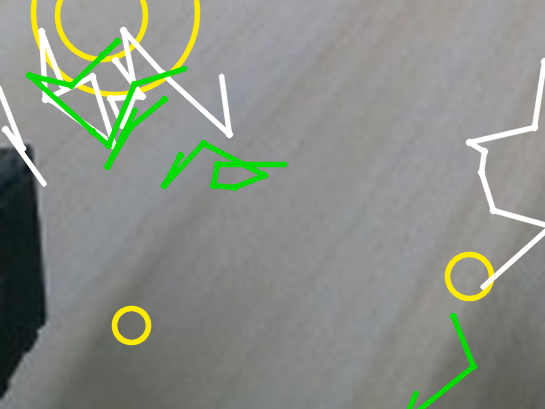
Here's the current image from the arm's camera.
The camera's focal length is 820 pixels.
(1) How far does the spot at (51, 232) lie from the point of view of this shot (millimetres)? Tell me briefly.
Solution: Depth: 123 mm.
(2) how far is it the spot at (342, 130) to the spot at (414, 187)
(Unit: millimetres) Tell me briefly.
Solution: I'd say 15 mm.
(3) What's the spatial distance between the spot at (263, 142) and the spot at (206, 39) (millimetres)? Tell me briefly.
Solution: That's roughly 21 mm.
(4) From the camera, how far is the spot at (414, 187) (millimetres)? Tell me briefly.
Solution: Depth: 127 mm.
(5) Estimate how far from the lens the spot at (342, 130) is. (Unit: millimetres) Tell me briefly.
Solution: Looks like 130 mm.
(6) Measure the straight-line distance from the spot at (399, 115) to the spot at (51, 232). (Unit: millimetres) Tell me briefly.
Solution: They're about 57 mm apart.
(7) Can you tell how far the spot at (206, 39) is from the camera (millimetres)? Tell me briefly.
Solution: That's 137 mm.
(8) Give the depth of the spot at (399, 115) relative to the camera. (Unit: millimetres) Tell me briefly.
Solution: Estimated at 132 mm.
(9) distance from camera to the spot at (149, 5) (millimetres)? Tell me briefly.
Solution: 139 mm from the camera.
